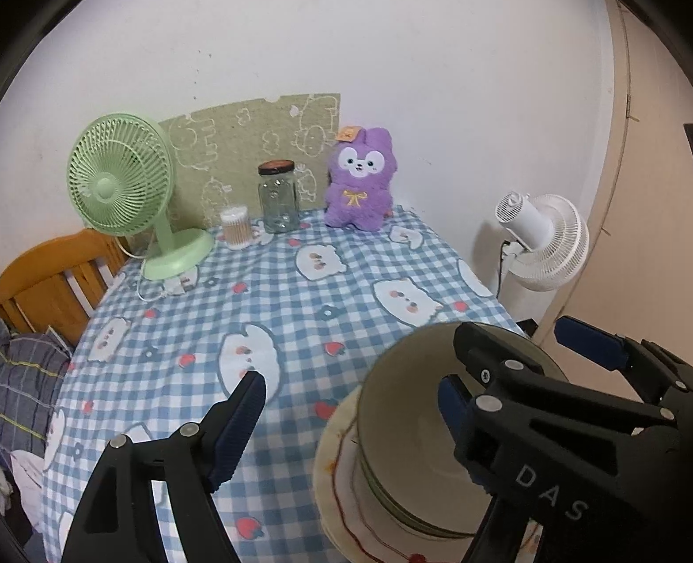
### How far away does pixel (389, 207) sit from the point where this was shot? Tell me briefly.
I'd estimate 54.4 cm.

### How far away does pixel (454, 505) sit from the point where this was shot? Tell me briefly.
I'd estimate 8.0 cm.

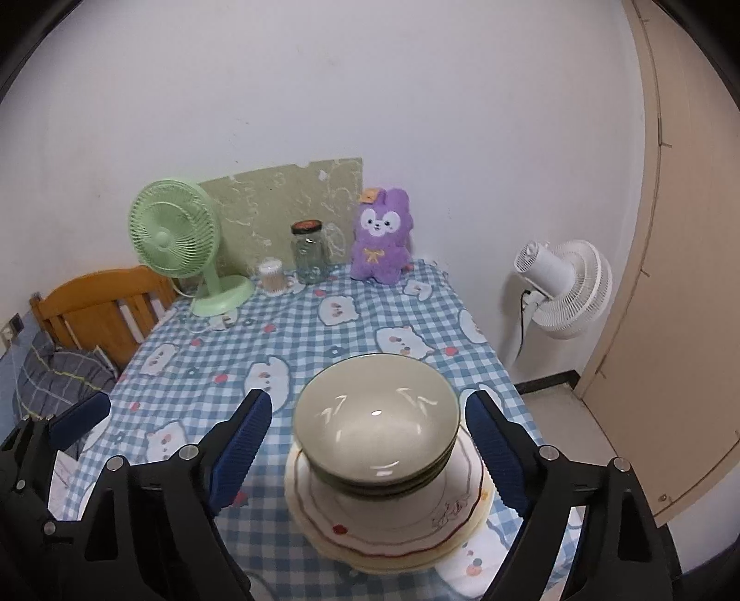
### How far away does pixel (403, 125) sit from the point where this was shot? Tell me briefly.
I'd estimate 56.5 cm.

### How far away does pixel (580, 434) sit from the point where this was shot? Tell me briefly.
I'd estimate 97.2 cm.

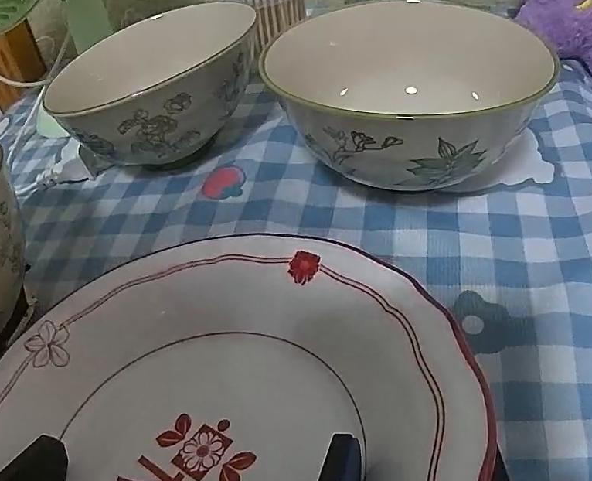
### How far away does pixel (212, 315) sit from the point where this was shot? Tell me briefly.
I'd estimate 16.4 cm.

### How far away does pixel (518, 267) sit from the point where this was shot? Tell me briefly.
I'd estimate 18.4 cm.

